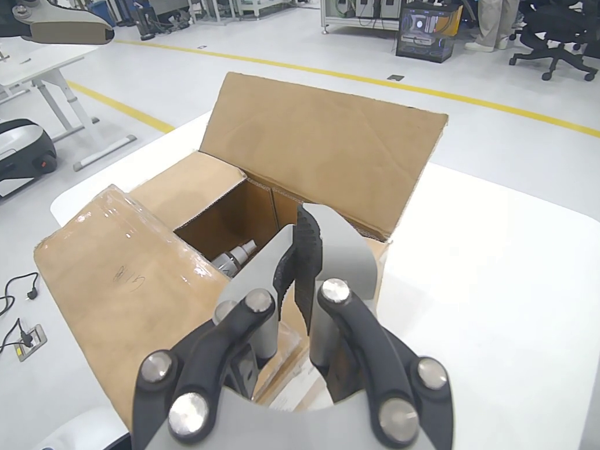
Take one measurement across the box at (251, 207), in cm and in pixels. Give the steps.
Real size ≈ 37.1 cm
Opposite edges: (63, 316), (421, 110)
Size in pixels = √((421 - 63)² + (316 - 110)²) = 413 px
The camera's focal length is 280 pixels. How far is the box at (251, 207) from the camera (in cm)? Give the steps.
Distance = focal length · real size / size in pixels = 280 · 37.1 / 413 = 25.2 cm
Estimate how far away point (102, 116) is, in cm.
250.2
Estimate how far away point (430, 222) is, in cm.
46.1
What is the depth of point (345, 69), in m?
2.499
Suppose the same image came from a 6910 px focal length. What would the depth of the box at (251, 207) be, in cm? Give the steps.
Distance = focal length · real size / size in pixels = 6910 · 37.1 / 413 = 620.7 cm
